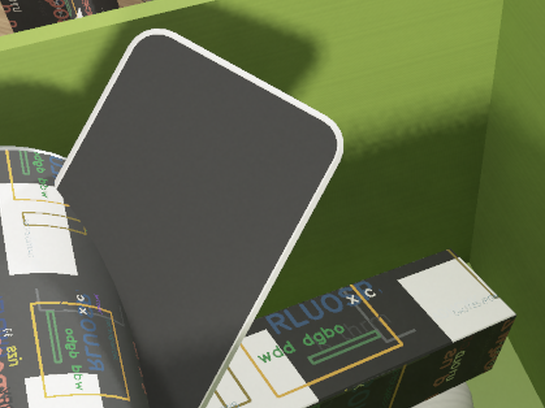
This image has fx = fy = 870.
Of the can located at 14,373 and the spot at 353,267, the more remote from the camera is the spot at 353,267.
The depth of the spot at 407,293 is 36.3 cm.
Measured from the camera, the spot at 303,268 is 45.0 cm away.
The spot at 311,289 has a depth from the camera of 46.7 cm.
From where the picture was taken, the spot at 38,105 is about 32.8 cm away.
